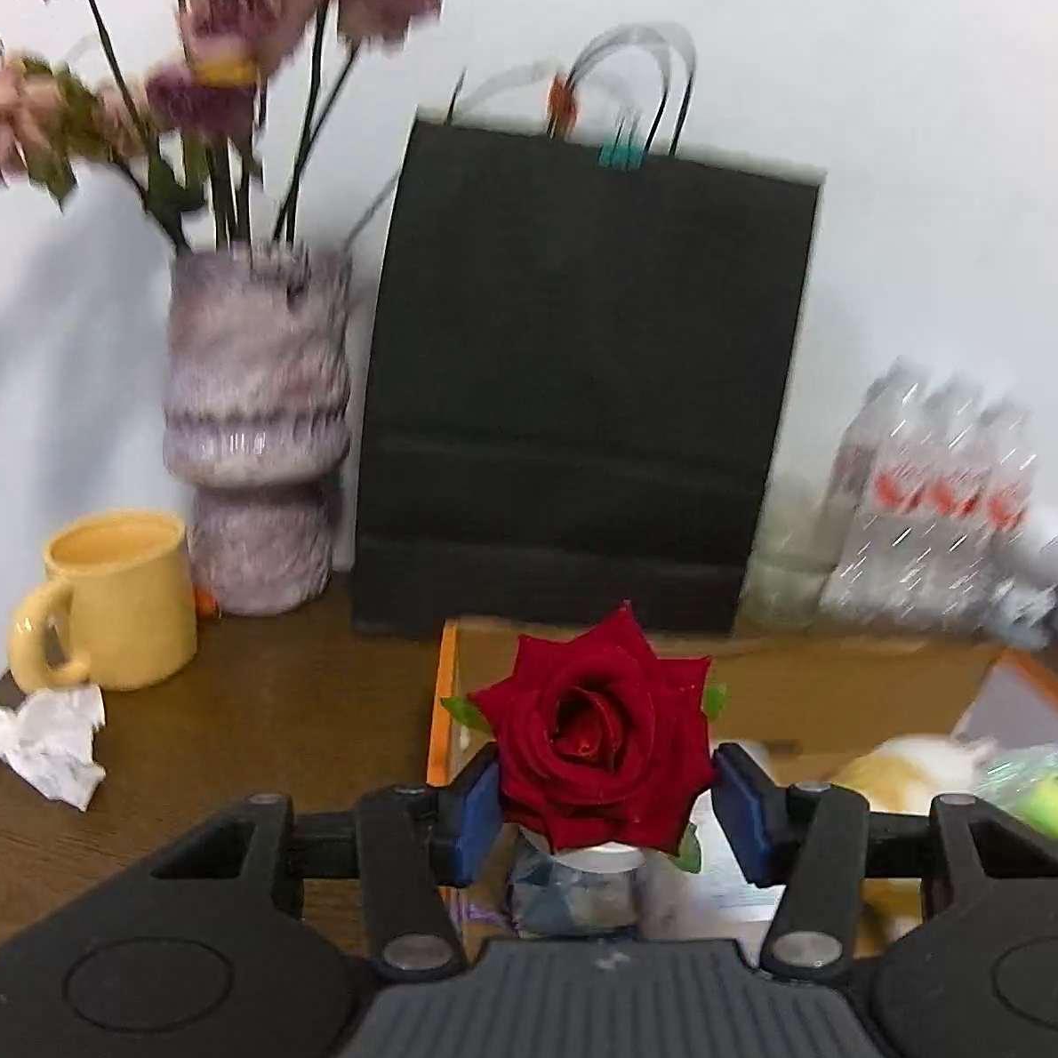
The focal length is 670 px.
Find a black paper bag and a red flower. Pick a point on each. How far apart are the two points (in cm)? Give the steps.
Black paper bag: at (585, 333), depth ~ 36.9 cm
Red flower: at (600, 727), depth ~ 13.6 cm
Offset across the image ~ 18.1 cm
Depth offset = 36.9 - 13.6 = 23.3 cm
Straight-line distance = sqrt(offset across the image**2 + depth offset**2) = sqrt(18.1**2 + 23.3**2) = 29.5 cm
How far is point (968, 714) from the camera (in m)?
0.381
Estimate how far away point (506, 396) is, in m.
0.376
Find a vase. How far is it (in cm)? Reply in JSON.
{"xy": [260, 378], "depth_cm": 33.5}
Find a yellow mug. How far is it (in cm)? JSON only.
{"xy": [116, 598], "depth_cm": 28.4}
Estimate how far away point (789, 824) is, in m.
0.102
